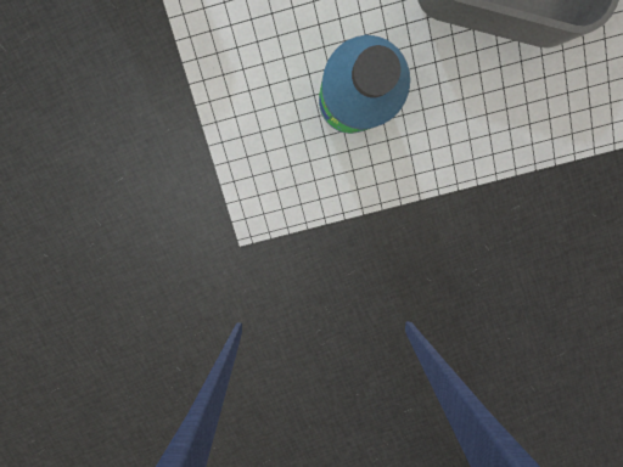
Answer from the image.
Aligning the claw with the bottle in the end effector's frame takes 3 cm to the right and 12 cm up.
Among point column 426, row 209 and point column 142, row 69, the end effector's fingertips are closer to point column 426, row 209.
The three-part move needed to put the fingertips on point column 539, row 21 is 20 cm to the right, 18 cm up and 21 cm forward.
